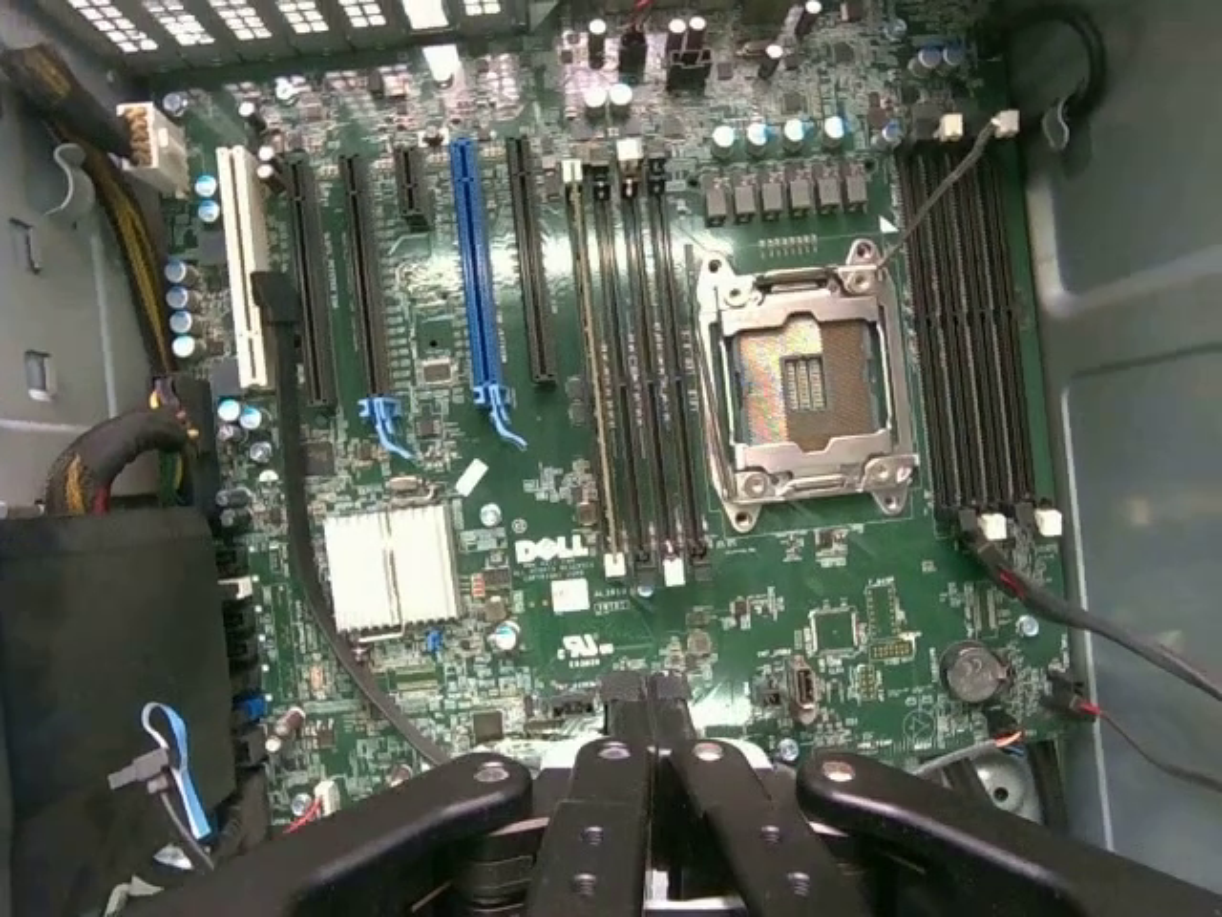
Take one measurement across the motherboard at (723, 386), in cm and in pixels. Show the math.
Actual size ≈ 30.4 cm
Edges: (217, 435), (1036, 356)
Apparent size = √((1036 - 217)² + (435 - 356)²) = 823 px
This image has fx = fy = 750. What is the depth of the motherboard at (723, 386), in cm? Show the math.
Distance = focal length · actual size / apparent size = 750 · 30.4 / 823 = 27.7 cm
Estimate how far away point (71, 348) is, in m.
0.235
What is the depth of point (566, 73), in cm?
28.1
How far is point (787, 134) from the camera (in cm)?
27.3
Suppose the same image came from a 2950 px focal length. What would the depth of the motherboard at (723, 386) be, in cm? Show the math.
Distance = focal length · actual size / apparent size = 2950 · 30.4 / 823 = 109.0 cm
